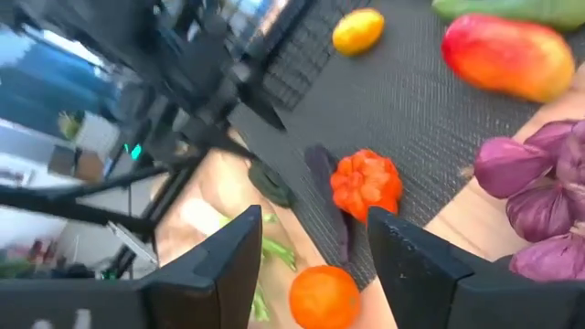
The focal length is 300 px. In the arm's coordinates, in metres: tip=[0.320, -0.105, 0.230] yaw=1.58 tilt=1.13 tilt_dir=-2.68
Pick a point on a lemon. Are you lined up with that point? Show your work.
Lemon: pixel (359, 29)
Where the gripper would land if lowered vertically: (491, 299)
Error right in the image: about -0.033 m
Error up in the image: about 0.358 m
Image right, in the arm's axes = (cos(yaw), sin(yaw)) = (cos(1.58), sin(1.58)) = (-0.009, 1.000)
Image up, in the arm's axes = (-sin(yaw), cos(yaw)) = (-1.000, -0.009)
Move = error right * image right + error up * image up = -0.033 * (-0.009, 1.000) + 0.358 * (-1.000, -0.009) = (-0.358, -0.036) m
Target = tip + move = (0.320, -0.105) + (-0.358, -0.036) = (-0.038, -0.141) m
Length of the move = sqrt((-0.358)^2 + (-0.036)^2) = 0.360 m
Lined up (within 0.02 m)? 0.360 >= 0.02, so no
